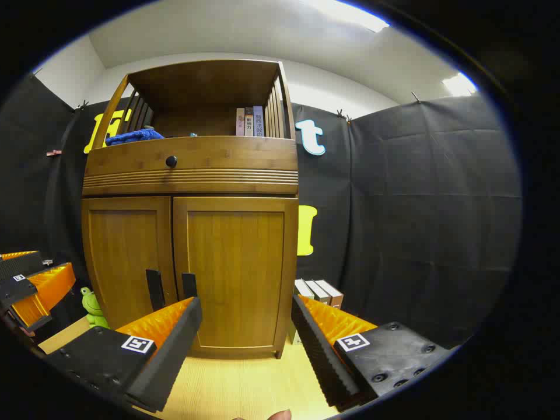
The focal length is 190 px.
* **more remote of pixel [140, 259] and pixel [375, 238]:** Pixel [375, 238]
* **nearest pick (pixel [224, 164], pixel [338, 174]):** Pixel [224, 164]
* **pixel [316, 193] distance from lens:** 108 cm
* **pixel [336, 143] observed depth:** 117 cm
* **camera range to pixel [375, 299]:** 90 cm
